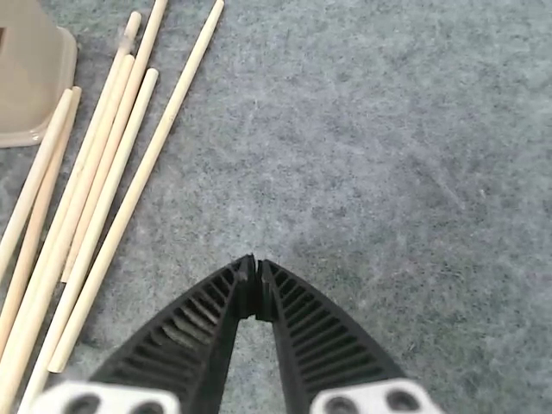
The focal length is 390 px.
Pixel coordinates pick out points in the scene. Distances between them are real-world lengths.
distance between the spot at (81, 329) and the spot at (128, 306) = 2.0 cm
depth of the spot at (83, 333) = 16.1 cm
distance camera to the spot at (429, 308) = 15.5 cm
estimated 3D distance, the spot at (157, 71) to the spot at (236, 32) = 4.7 cm
